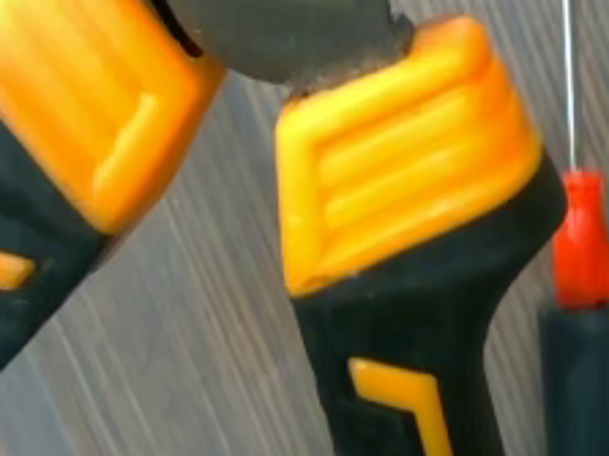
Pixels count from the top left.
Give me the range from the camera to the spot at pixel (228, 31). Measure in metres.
0.07 metres
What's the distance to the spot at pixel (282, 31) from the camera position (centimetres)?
7 centimetres
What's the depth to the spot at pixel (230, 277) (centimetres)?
18 centimetres
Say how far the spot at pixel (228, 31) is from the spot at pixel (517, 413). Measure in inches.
5 inches
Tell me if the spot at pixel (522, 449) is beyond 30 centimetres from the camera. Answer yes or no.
no
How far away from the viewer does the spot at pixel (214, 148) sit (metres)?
0.18 metres
